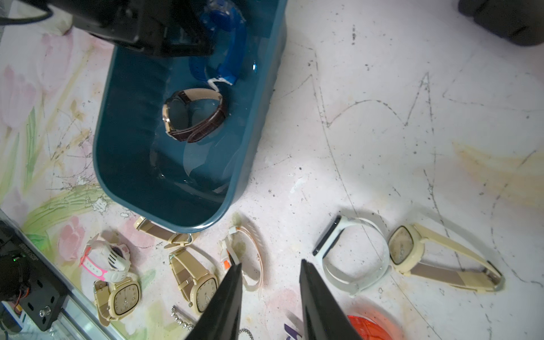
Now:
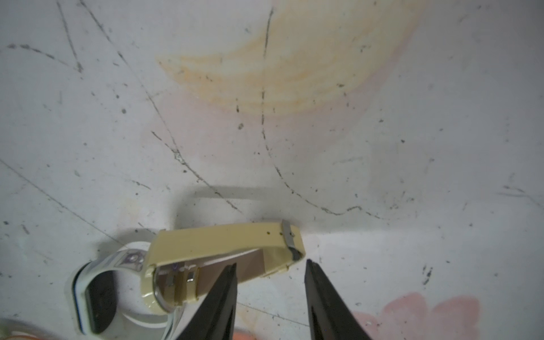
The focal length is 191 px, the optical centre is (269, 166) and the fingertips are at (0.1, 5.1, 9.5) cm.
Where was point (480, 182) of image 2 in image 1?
out of view
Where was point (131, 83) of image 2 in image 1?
[429, 143]
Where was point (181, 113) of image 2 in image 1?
[448, 169]
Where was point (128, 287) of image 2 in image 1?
[339, 243]
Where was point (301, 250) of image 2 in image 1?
[502, 285]
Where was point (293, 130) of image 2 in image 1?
[516, 212]
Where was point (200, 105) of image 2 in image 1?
[462, 171]
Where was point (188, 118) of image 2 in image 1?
[451, 174]
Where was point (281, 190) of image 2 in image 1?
[487, 243]
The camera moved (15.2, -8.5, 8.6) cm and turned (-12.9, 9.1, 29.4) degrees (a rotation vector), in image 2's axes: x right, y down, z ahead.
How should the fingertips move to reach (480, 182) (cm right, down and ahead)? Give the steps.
Same point in image 1: out of view, so can't triangulate
Estimated depth ~ 10.3 cm
Right of the camera = (x - centre x) * depth / focal length = (480 - 269) * 10.3 / 191 = 11.4 cm
Down from the camera = (y - centre y) * depth / focal length = (182 - 166) * 10.3 / 191 = 0.9 cm
From the fingertips = (right, down, depth) - fingertips = (11.4, 0.9, 10.3) - (0.1, 5.1, 9.5) = (11.3, -4.2, 0.8) cm
Would the fingertips close on that exact spot? no
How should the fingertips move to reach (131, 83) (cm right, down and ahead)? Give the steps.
Same point in image 1: (429, 143)
Lens distortion: small
Corrected for the turn = (429, 143) rotated by (12.9, -9.1, -29.4) degrees = (355, 35)
Disparity in x = 355 - 131 = 224 px
Pixels from centre = 355 - 269 = 86 px
Depth = (focal length * move right - pixels from centre * move ahead) / disparity = (191 * 15.2 - 86 * 8.6) / 224 = (2903.2 - 739.6) / 224 = 2163.6 / 224 = 9.7 cm
Right of the camera ~ -7.0 cm
Down from the camera ~ -3.9 cm
From the fingertips = (right, down, depth) - fingertips = (-7.0, -3.9, 9.7) - (0.1, 5.1, 9.5) = (-7.1, -9.0, 0.2) cm
Would the fingertips close on that exact spot? no
